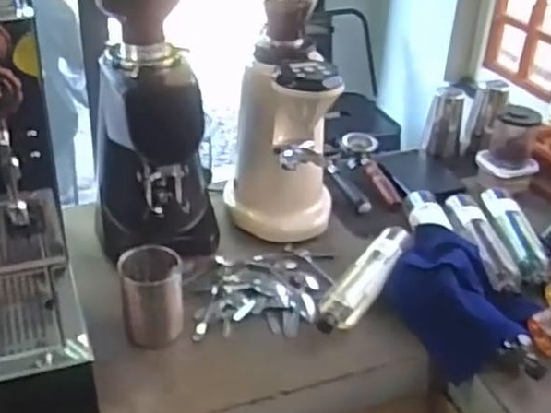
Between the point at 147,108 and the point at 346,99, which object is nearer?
the point at 147,108

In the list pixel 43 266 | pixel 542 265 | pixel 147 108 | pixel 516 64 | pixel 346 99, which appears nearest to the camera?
pixel 43 266

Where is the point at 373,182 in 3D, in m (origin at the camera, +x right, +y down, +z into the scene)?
(0.207, -0.052, 1.527)

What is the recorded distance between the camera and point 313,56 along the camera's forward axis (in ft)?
4.150

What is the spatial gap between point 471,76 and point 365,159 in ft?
2.238

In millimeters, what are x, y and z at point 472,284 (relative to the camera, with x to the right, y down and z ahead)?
(316, 126, 1163)

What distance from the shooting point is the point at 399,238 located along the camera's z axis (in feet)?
4.272

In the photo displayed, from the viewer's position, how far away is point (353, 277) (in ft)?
3.959

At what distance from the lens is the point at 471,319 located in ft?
3.633

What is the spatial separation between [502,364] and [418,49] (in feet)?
4.278

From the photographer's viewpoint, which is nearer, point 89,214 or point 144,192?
point 144,192

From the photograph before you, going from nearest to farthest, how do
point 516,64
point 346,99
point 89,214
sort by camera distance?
point 89,214, point 516,64, point 346,99

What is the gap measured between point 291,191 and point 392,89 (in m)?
1.111

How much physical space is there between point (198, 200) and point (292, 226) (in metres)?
0.185

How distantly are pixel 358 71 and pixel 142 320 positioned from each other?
55.78 inches

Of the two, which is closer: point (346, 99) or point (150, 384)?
point (150, 384)

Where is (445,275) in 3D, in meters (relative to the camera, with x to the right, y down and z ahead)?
(0.276, 0.112, 1.173)

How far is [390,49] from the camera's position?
2.300 meters

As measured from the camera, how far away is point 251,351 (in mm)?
1096

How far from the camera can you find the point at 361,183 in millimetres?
1519

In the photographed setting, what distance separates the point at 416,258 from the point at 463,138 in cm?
55.8

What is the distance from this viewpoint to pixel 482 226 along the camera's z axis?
1.346m

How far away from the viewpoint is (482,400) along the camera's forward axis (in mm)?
1083
